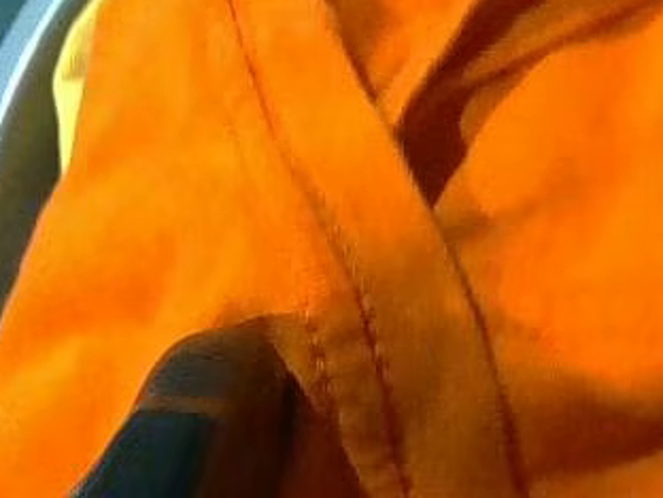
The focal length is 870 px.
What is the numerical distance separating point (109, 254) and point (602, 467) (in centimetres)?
7.5

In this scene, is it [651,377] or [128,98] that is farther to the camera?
[128,98]

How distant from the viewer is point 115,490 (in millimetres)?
68

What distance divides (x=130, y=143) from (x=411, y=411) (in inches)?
2.52

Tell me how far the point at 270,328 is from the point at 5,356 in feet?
0.18

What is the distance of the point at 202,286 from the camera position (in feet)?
0.37

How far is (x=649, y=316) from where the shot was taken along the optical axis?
0.10m

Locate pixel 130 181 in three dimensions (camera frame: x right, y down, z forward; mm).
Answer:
(-29, -10, 133)

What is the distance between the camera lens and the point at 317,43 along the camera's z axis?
0.13 meters

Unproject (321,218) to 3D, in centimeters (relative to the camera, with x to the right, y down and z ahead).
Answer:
(-0.1, -0.4, 10.9)

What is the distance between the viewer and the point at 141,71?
14.0 centimetres

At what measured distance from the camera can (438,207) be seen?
11.6 cm

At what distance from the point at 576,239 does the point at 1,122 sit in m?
0.18

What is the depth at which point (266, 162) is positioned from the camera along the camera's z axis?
0.375 feet

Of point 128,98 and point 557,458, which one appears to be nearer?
point 557,458

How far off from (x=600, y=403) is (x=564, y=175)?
3.2cm

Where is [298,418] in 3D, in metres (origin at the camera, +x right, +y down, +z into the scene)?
(-0.004, 0.020, 0.103)

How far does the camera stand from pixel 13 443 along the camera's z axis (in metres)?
0.13

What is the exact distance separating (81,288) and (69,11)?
14.0cm

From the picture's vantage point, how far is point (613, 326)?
0.10m

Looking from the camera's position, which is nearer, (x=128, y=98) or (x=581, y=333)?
(x=581, y=333)
